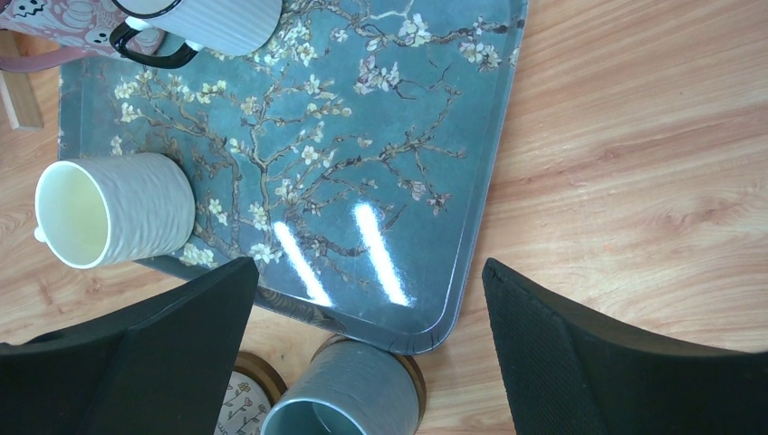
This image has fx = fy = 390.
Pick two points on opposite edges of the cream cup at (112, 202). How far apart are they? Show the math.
True size ≈ 8.9 cm
Edge pixels: (109, 157), (118, 262)
Size in pixels = √((118 − 109)² + (262 − 157)²) = 105 px
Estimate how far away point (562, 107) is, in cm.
27.1
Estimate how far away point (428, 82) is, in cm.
29.4
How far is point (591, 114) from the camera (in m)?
0.266
